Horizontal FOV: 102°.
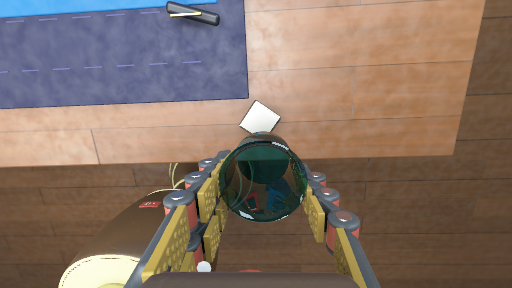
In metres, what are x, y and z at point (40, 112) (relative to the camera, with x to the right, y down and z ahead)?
(-0.632, -0.092, 0.607)

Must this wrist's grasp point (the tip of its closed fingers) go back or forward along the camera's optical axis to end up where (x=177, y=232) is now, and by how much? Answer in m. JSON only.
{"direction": "back", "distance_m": 0.086}

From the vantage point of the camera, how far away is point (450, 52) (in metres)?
0.520

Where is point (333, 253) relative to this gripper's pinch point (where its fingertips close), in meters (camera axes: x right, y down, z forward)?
(0.033, 0.023, -0.064)

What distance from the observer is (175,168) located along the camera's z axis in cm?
124.0

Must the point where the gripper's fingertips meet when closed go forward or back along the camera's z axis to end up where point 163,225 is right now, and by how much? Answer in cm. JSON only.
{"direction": "back", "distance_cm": 8.5}

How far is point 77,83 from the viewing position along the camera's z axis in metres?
0.572

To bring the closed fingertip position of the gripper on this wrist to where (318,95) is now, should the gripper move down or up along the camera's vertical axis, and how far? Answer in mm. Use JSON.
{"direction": "up", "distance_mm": 162}

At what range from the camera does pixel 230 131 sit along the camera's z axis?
597mm

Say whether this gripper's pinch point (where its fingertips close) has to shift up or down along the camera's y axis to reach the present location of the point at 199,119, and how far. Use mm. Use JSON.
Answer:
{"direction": "up", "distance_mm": 101}

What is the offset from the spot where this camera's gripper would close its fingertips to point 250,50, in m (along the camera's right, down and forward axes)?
(-0.020, -0.274, 0.373)

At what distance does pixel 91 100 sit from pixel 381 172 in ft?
5.211

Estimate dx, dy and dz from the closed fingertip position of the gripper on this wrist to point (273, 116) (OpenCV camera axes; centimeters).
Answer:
(4.2, -10.6, 40.1)

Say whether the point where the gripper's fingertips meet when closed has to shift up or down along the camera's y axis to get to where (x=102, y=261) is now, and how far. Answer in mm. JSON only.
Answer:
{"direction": "down", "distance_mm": 242}

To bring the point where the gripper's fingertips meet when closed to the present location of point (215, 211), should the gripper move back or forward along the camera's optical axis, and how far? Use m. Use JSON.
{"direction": "back", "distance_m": 0.028}

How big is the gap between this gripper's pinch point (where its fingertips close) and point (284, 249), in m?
1.656

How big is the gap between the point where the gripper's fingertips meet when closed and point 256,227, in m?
1.524

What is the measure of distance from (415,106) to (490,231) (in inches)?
68.06

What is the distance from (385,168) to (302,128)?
1.125 metres

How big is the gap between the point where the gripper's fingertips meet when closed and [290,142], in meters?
0.444
